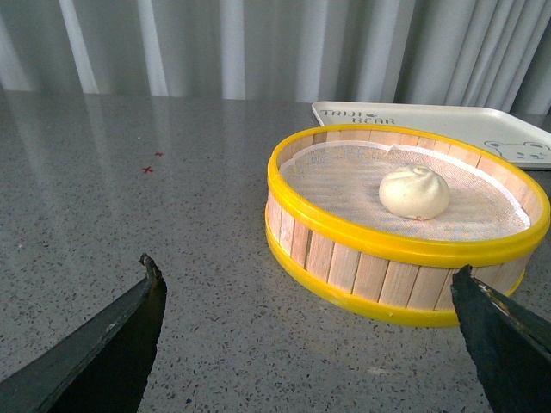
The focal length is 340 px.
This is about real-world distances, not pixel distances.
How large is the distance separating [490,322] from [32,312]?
260mm

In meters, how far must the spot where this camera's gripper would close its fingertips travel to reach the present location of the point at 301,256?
0.148

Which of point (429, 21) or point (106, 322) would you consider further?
point (429, 21)

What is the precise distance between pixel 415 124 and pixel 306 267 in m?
0.504

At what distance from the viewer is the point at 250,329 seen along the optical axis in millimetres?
222

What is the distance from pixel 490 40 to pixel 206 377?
763 millimetres

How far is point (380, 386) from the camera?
19.3cm

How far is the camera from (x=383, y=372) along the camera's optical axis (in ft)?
0.659

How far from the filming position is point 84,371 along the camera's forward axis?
0.063 m

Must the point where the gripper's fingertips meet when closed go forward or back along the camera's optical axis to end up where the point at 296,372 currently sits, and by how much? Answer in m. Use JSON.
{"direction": "forward", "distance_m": 0.096}

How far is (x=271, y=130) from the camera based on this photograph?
21.82 inches

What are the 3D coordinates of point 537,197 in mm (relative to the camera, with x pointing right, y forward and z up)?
(201, 261, 11)

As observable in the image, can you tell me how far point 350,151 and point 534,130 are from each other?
453mm

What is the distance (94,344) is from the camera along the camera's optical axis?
0.224ft

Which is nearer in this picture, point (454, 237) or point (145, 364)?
point (145, 364)

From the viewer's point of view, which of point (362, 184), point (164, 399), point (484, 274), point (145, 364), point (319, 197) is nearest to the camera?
point (145, 364)

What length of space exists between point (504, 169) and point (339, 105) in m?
0.426

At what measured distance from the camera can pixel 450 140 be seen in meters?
0.355

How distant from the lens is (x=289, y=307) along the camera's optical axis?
0.240 m

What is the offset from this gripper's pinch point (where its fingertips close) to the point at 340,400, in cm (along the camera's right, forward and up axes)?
(2.7, 8.4, -8.2)

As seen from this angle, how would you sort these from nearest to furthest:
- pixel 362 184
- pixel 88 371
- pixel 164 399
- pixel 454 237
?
pixel 88 371, pixel 164 399, pixel 454 237, pixel 362 184

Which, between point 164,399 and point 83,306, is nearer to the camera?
point 164,399

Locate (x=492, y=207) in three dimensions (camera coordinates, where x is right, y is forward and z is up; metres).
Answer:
(0.196, 0.308, 0.003)

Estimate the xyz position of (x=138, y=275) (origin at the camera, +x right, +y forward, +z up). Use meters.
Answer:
(-0.104, 0.260, -0.049)

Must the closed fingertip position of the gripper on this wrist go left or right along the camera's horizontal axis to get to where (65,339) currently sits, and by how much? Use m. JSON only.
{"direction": "left", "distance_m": 0.052}

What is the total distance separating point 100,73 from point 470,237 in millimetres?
710

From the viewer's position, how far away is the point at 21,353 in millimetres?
201
